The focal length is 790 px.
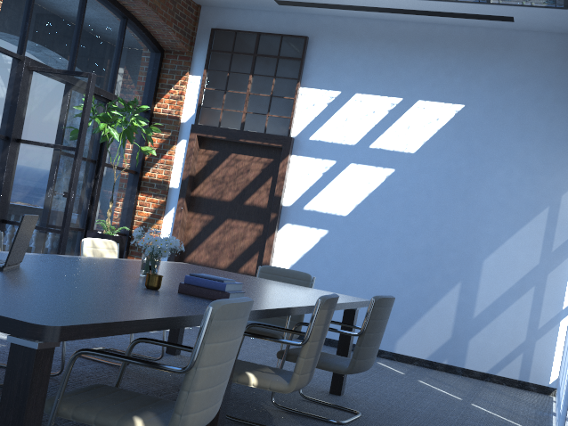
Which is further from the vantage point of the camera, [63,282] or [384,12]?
[384,12]

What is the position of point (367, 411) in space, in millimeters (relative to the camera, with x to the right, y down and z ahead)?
(638, 1519, 6012)

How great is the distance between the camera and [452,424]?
6089 millimetres

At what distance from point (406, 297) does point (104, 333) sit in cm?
691

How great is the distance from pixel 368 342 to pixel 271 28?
5.72 metres

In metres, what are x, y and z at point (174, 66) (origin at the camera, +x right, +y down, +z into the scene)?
(-1.44, -1.93, 10.45)

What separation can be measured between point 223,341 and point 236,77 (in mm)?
7380

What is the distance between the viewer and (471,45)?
9.26 m

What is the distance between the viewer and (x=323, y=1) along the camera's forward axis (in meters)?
9.32

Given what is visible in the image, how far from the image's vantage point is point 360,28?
9721 mm

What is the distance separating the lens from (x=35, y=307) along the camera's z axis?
272 centimetres

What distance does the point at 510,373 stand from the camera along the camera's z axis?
8.80m

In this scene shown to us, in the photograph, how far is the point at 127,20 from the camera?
9.67 m

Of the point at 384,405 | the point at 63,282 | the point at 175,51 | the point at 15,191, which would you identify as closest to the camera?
the point at 63,282

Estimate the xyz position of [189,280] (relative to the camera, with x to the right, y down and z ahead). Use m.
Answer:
(-0.50, 0.36, 4.17)

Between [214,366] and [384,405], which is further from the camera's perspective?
[384,405]

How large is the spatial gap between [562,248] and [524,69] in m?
2.07

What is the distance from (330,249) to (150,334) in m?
2.67

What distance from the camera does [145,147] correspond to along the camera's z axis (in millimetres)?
9449

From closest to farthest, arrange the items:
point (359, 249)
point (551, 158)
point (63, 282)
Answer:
1. point (63, 282)
2. point (551, 158)
3. point (359, 249)

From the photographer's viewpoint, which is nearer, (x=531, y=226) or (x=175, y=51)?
(x=531, y=226)

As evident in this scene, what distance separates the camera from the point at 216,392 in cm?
324

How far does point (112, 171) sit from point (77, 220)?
0.88m
